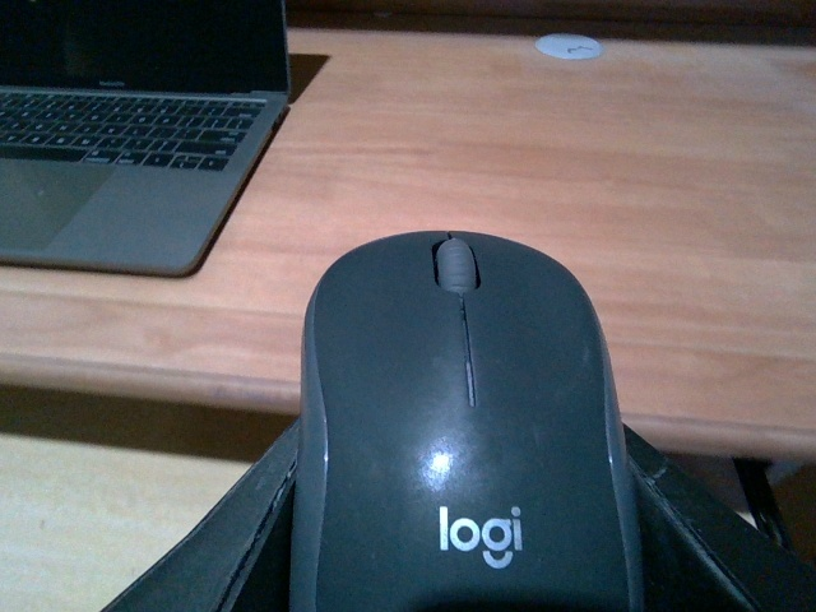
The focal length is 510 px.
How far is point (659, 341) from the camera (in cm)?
25.1
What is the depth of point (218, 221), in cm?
30.0
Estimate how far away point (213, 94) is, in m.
0.41
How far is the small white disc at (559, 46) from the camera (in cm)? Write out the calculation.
Actual size ~ 7.3 cm
Endpoints: (534, 46), (602, 46)
Size in the image = 602 - 534 = 68 px
Distance = focal length * actual size / size in the image = 510 * 7.3 / 68 = 54.8 cm
